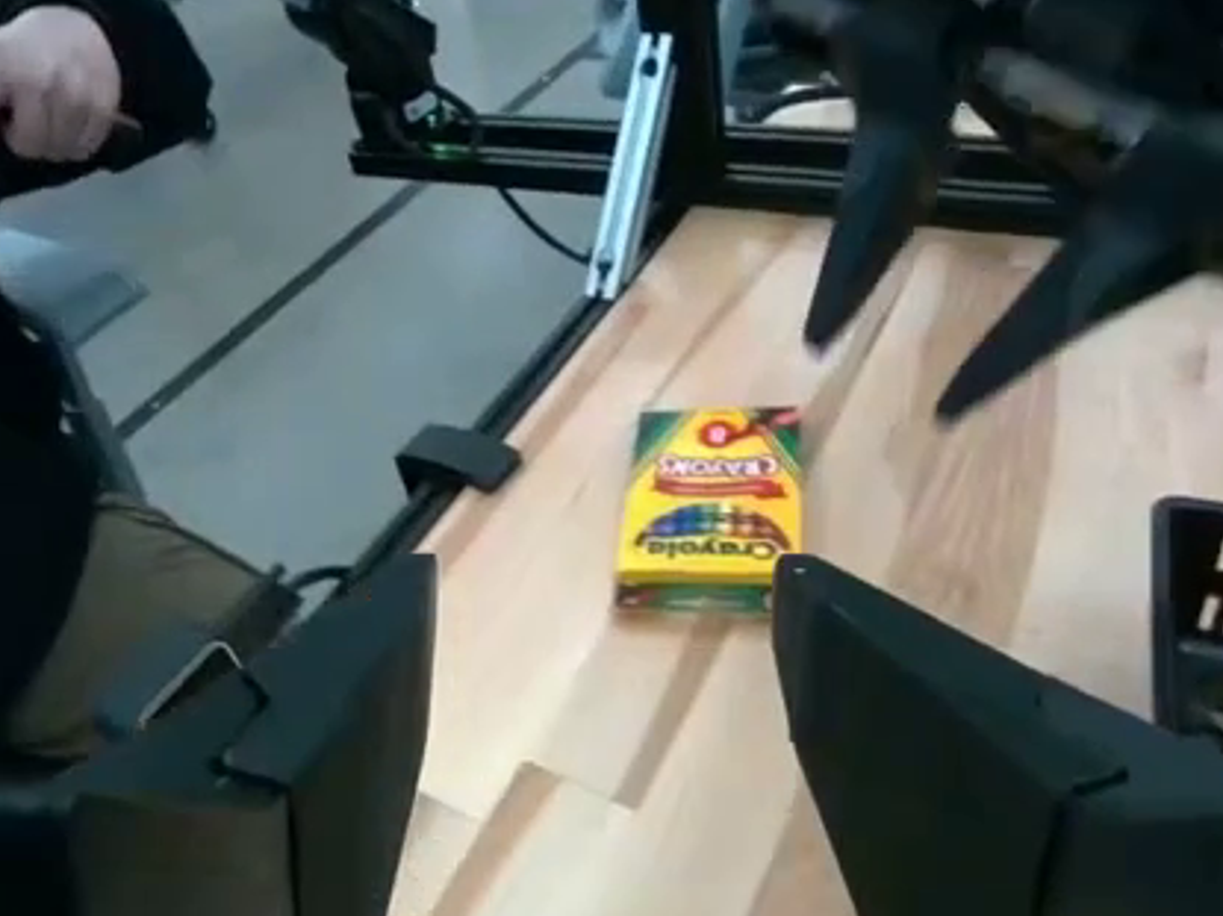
[INFO] depth to the yellow crayon box seen at (711,496): 395 mm.
[INFO] the yellow crayon box seen at (711,496) physical width: 70 mm.
